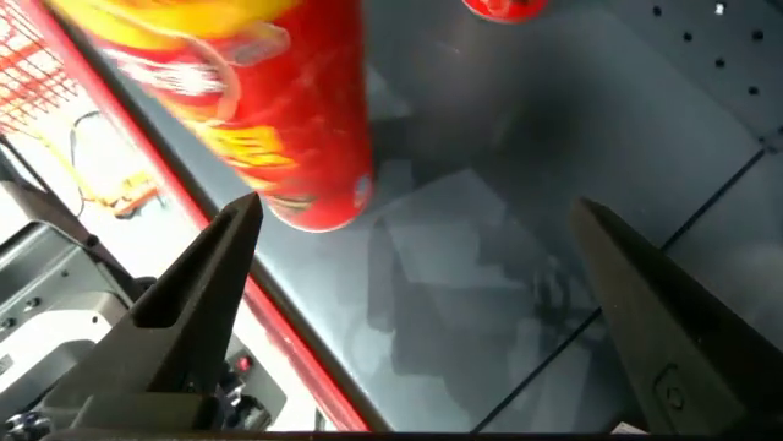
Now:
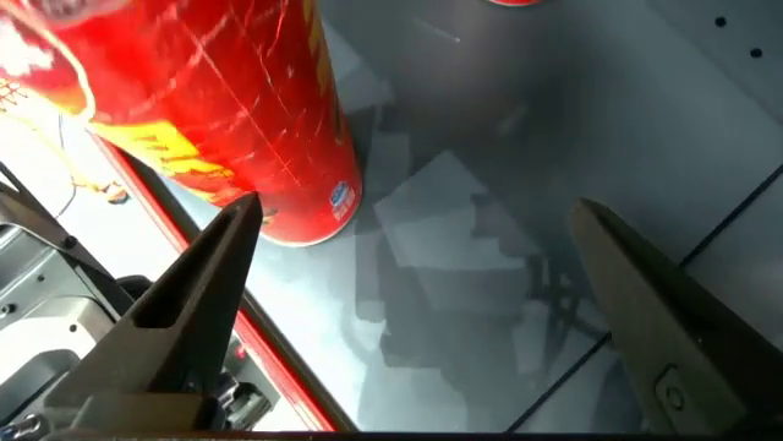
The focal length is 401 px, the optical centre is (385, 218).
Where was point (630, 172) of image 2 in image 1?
[613, 167]
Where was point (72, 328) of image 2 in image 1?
[94, 320]
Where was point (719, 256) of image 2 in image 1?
[697, 243]
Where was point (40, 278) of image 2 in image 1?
[64, 274]
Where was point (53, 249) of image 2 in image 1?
[77, 246]
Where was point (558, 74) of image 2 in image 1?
[547, 81]
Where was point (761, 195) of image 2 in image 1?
[732, 188]
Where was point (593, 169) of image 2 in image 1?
[580, 165]
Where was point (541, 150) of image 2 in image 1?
[532, 147]
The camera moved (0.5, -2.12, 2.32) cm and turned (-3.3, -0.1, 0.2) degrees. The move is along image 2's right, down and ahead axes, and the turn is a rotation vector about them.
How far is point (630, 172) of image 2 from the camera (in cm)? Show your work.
Same point in image 1: (613, 167)
Lens distortion: small
Corrected for the turn = (613, 167) rotated by (3.3, 0.1, -0.2) degrees = (616, 142)
Shift in y = 142 − 172 = -30 px
Pixels from centre = 142 − 218 = -76 px
Depth = (focal length × move down − pixels from centre × move ahead) / shift = (401 × (-2.12) − (-76) × 2.32) / (-30) = (-850.12 − (-176.32)) / (-30) = -673.8 / (-30) = 22.5 cm
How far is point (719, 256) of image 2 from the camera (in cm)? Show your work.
Same point in image 1: (697, 243)
Lens distortion: too large to triangulate
Estimated depth ≈ 23.1 cm
